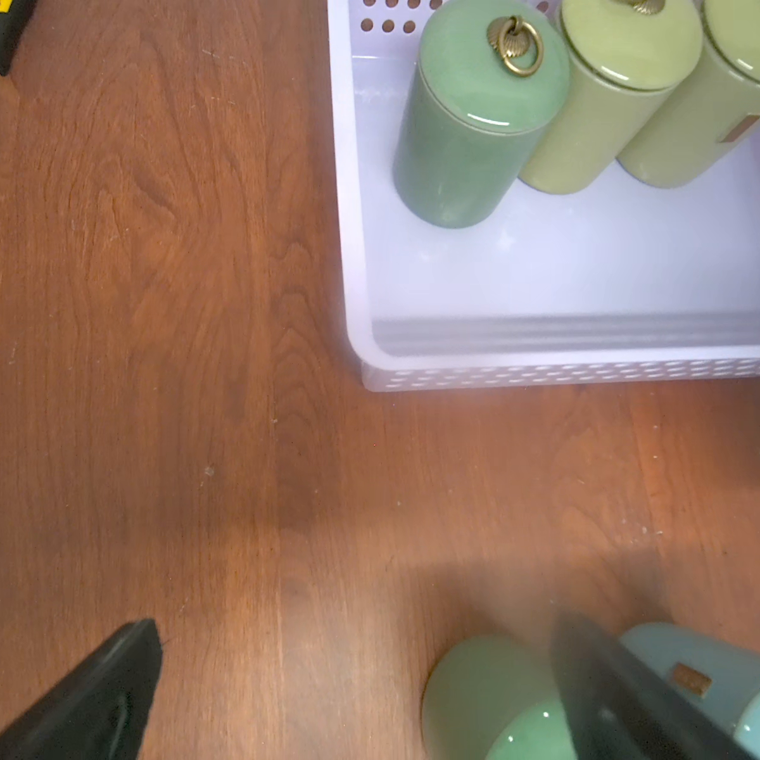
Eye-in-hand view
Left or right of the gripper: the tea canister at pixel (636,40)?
right
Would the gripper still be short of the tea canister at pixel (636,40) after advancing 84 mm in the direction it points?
Yes
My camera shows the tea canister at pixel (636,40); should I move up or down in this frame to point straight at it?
up
